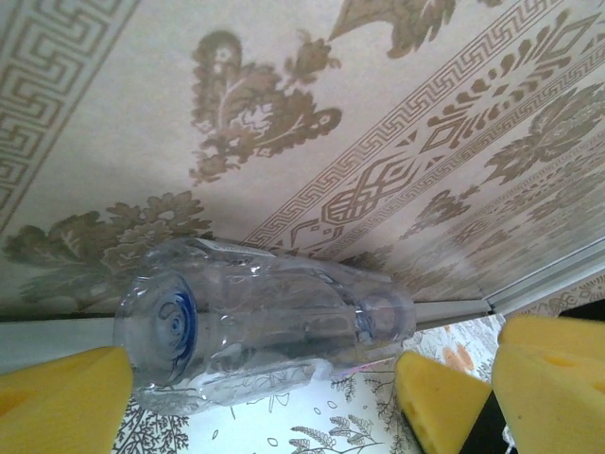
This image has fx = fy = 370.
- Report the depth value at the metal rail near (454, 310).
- About 46.7 cm.
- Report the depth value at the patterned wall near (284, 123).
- About 10.1 cm.
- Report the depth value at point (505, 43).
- About 10.8 cm.
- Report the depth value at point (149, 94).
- About 7.8 cm.
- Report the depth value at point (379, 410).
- About 21.8 cm.
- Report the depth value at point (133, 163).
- About 9.3 cm.
